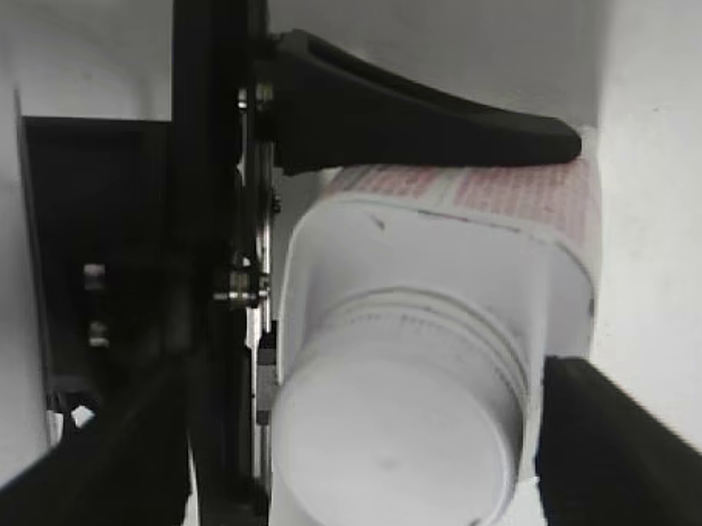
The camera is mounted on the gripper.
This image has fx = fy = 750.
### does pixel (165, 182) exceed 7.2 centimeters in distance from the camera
yes

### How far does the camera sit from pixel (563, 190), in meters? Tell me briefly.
Relative to the camera, pixel (563, 190) sits at a depth of 0.154 meters.

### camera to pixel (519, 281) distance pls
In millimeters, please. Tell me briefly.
The camera is separated from pixel (519, 281) by 126 millimeters.

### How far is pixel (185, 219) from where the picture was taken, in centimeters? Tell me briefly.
Pixel (185, 219) is at a depth of 15.4 centimeters.

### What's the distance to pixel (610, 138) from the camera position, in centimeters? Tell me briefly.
Pixel (610, 138) lies at roughly 20.7 centimeters from the camera.

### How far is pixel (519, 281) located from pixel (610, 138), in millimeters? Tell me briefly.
Measured point to point, pixel (519, 281) and pixel (610, 138) are 99 millimeters apart.

